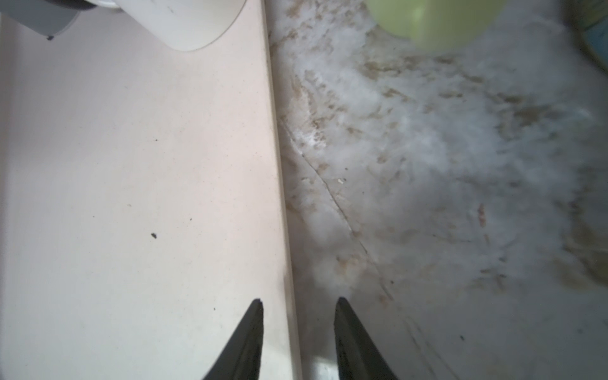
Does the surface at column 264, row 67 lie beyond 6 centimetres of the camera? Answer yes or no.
yes
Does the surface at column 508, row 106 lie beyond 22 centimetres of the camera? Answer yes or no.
no
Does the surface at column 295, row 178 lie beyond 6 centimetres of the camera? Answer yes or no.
yes
